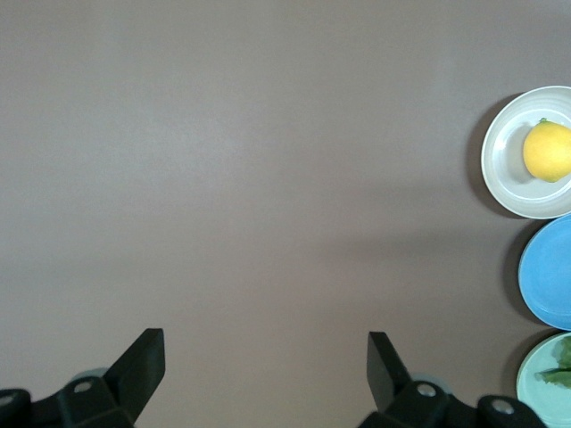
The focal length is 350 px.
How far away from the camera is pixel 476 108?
0.533 meters

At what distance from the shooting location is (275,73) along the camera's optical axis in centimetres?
53.2

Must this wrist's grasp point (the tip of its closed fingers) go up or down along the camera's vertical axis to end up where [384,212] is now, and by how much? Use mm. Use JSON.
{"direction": "up", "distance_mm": 71}

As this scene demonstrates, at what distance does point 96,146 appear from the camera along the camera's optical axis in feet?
1.819

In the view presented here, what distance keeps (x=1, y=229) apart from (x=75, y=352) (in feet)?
0.804

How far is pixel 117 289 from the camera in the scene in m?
0.588

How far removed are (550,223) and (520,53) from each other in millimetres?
265

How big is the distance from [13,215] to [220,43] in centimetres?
44.5

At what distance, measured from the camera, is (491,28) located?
51.6 centimetres

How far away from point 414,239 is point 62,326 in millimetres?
622

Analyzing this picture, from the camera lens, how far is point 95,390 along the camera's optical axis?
108 millimetres

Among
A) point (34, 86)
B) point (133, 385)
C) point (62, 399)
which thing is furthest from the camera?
point (34, 86)

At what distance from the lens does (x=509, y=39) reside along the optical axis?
0.517 meters

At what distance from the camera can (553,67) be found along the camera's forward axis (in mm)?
522

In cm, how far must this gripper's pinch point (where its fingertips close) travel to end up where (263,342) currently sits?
45.8

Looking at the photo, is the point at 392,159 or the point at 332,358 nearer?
the point at 392,159

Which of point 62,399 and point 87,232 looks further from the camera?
point 87,232

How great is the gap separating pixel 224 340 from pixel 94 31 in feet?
1.766

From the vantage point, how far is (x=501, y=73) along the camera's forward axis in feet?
1.721

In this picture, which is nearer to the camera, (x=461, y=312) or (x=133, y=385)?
(x=133, y=385)

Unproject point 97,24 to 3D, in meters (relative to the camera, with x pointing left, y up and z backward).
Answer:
(0.294, 0.298, -0.528)

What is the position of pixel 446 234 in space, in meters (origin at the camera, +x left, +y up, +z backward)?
(-0.258, -0.027, -0.562)

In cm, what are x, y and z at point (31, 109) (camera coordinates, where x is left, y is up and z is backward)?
(41.1, 17.4, -54.8)

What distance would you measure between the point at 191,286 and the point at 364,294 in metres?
0.292

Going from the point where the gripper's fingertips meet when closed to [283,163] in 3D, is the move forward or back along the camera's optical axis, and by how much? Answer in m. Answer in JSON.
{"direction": "forward", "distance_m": 0.387}

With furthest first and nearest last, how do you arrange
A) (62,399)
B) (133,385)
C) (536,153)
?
1. (536,153)
2. (133,385)
3. (62,399)

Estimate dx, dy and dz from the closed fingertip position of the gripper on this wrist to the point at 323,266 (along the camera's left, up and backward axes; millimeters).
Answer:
(-68, -18, -410)
